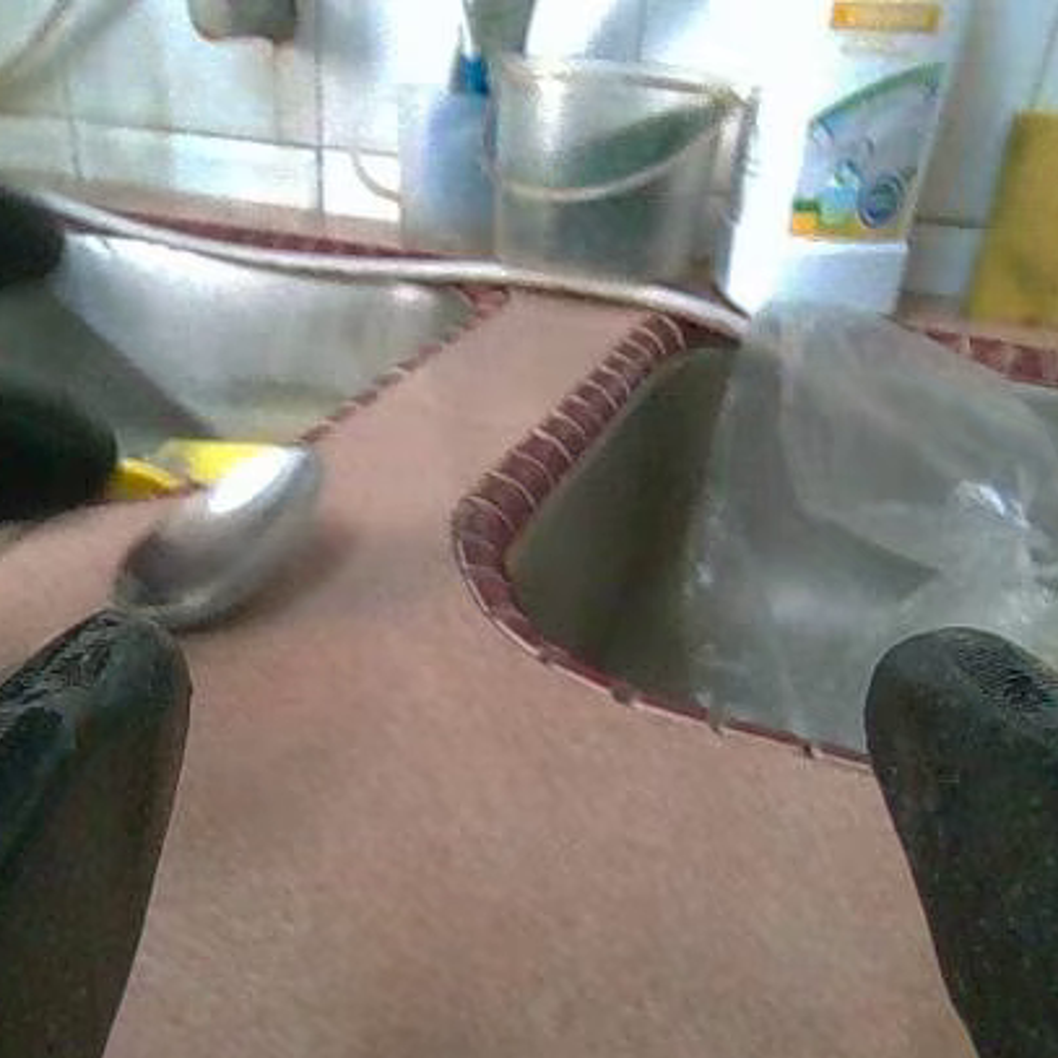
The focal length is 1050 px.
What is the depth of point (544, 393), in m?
0.401
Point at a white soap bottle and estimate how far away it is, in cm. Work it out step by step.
Position in the image: (856, 71)
Opposite edges: (750, 143), (926, 162)
Span in the image = sqrt((926 - 750)**2 + (162 - 143)**2) = 177 px
Real span ~ 7.5 cm
Distance = focal length * real span / span in the image = 1050 * 7.5 / 177 = 44.5 cm
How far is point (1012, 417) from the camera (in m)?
0.447
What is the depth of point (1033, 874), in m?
0.074
